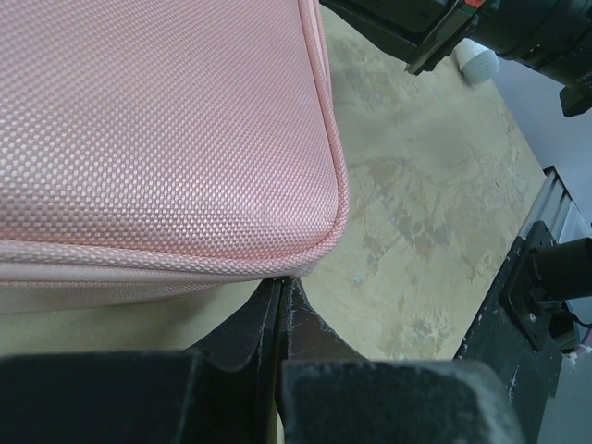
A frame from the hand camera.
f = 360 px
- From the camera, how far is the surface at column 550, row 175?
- Approximately 0.62 m.
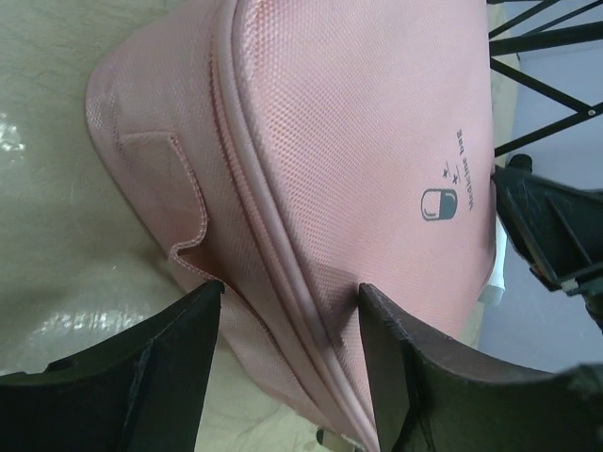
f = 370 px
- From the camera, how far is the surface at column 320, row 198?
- Approximately 0.12 m.
